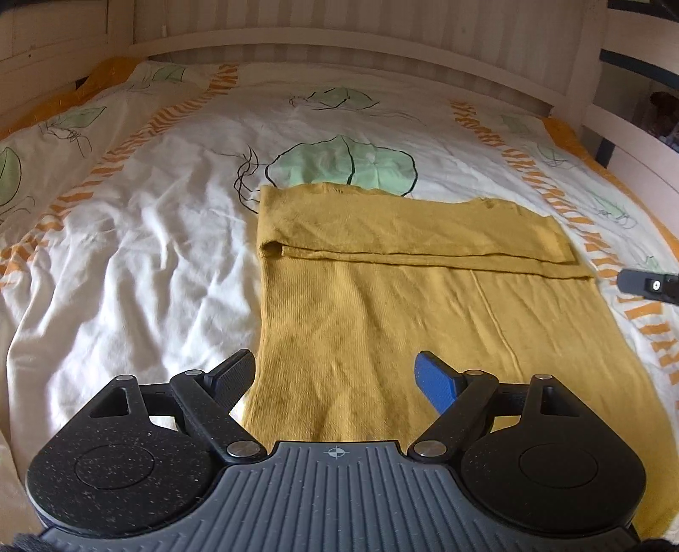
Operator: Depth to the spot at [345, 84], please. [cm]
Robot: Looks like 89.7 cm.
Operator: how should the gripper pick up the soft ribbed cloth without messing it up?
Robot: pinch it gently by a folded edge and lift slowly so it doesn't stretch or come unfolded.
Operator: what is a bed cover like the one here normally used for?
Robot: it's normally used to keep someone warm while they sleep.
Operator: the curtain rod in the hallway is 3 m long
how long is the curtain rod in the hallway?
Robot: 3 m
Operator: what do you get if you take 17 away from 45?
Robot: you get 28.
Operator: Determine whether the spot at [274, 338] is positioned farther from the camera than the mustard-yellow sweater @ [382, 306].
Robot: nope
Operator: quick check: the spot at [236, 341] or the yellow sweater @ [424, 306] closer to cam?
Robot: The spot at [236, 341].
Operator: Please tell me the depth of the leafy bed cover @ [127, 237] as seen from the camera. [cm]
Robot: I'd say 27.5 cm.
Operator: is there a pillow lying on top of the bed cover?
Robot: no, there's no pillow to be seen on it.
